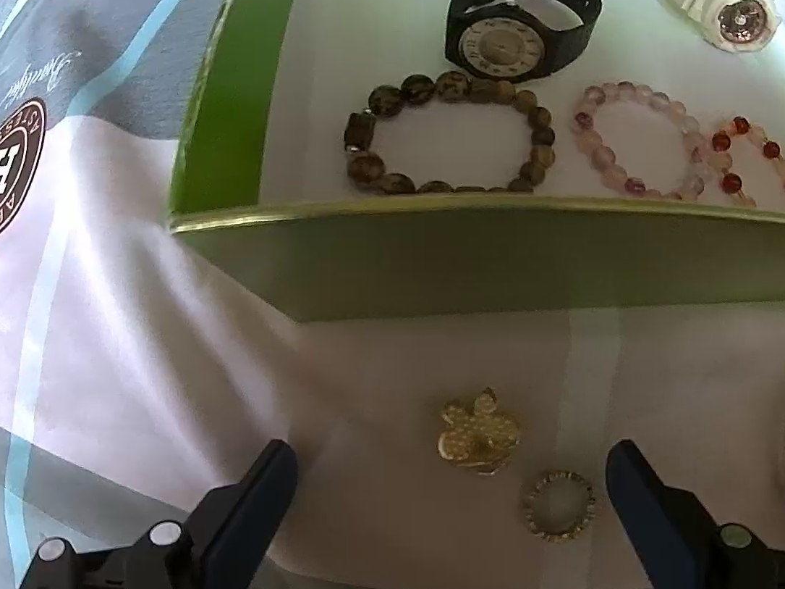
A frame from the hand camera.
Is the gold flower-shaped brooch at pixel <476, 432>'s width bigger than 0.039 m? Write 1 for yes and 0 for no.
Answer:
0
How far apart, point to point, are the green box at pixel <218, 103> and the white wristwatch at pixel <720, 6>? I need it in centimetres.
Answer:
20.7 cm.
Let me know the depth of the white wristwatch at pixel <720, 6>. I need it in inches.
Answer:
5.3 in.
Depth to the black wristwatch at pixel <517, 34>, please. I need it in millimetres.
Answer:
123 mm.
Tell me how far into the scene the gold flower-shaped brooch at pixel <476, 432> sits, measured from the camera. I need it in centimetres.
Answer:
11.5 cm.
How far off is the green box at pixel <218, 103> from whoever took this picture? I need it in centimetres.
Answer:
6.7 cm.
